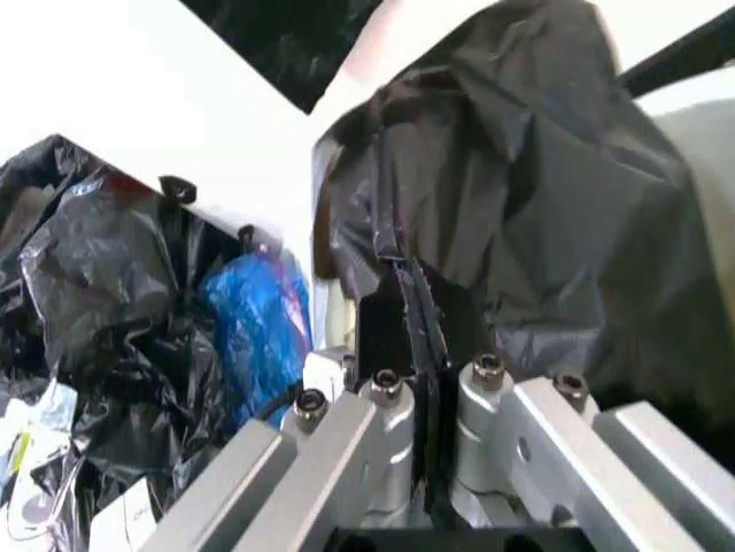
What is the distance between the blue bag at pixel (257, 327) and the white wall at pixel (149, 82), measured point to point (m)? Leave out the unit.

0.305

Which one is less deep in the scene, the spot at pixel (175, 239) or the white wall at pixel (149, 82)?

white wall at pixel (149, 82)

In this picture, how far from the camera is the blue bag at pixel (257, 327) (m)? Leave out the unit.

0.618

what is distance between the spot at pixel (91, 358) and the spot at pixel (291, 182)
In m, please. Leave out the unit.

0.353

If you measured straight from the spot at pixel (145, 60) to the spot at pixel (147, 67) with a ruler, what would you get (m)? Leave out the unit.

0.009

How much is the distance from the spot at pixel (89, 55) to the spot at pixel (161, 85) (m)? Leave out the unit.

0.084

Estimate how far from the lens the spot at pixel (145, 60) is. In m, please. Leave out the unit.

0.467

